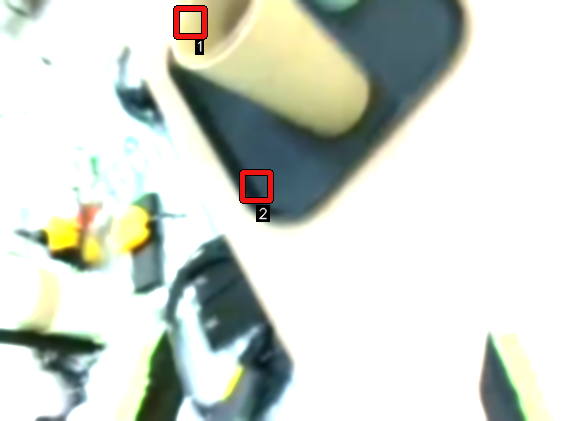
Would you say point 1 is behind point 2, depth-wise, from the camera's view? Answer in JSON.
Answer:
{"value": false}
